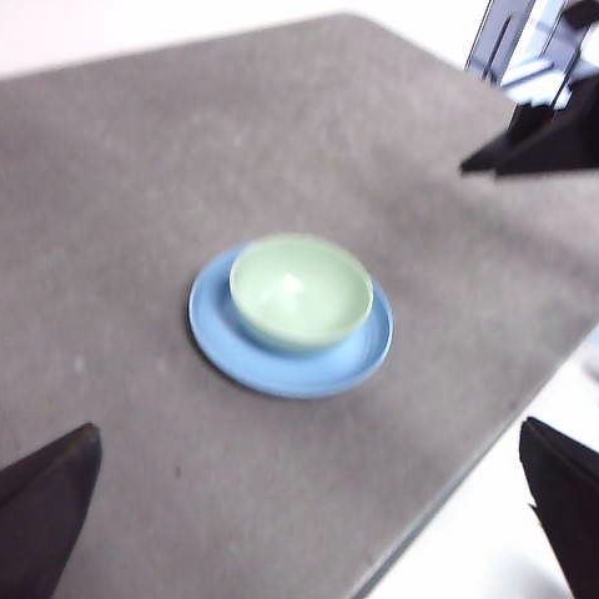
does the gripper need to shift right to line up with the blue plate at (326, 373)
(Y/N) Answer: Y
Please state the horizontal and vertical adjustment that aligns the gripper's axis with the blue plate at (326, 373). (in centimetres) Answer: right: 1.2 cm; down: 17.8 cm
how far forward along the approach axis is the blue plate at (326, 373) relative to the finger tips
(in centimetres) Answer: approx. 36.4 cm
